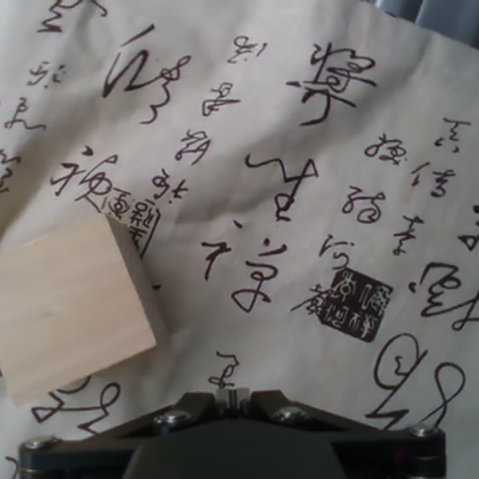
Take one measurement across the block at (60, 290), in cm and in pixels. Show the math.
Actual size ≈ 5.7 cm
Opposite edges: (40, 239), (93, 371)
Apparent size = √((93 − 40)² + (371 − 239)²) = 142 px
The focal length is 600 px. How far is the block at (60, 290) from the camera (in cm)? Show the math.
Depth = focal length × actual size ÷ apparent size = 600 × 5.7 ÷ 142 = 24.1 cm
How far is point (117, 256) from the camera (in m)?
0.241
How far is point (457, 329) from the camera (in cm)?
29.6
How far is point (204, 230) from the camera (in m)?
0.295
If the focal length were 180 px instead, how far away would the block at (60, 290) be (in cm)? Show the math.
Depth = focal length × actual size ÷ apparent size = 180 × 5.7 ÷ 142 = 7.2 cm
